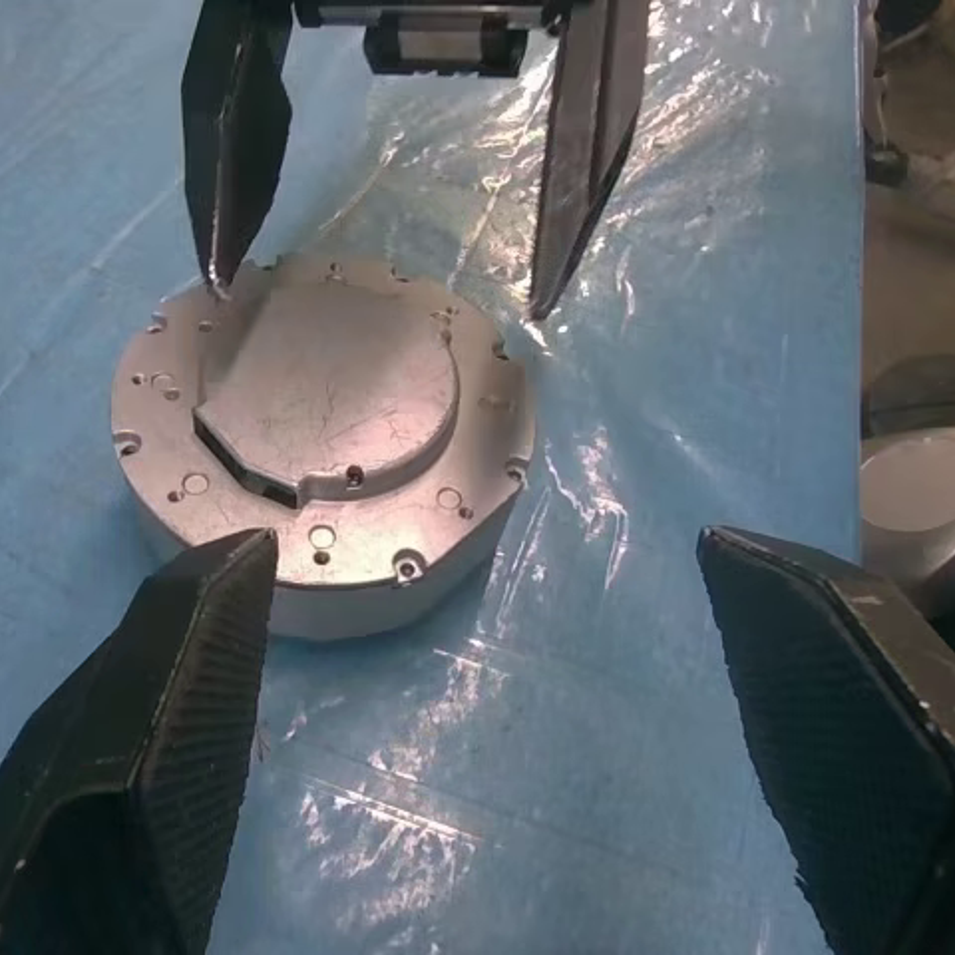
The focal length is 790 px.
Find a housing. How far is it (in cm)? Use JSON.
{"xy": [341, 577], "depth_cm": 15.2}
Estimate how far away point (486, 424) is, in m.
0.176
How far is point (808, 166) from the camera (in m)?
0.328
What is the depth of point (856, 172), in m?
0.328
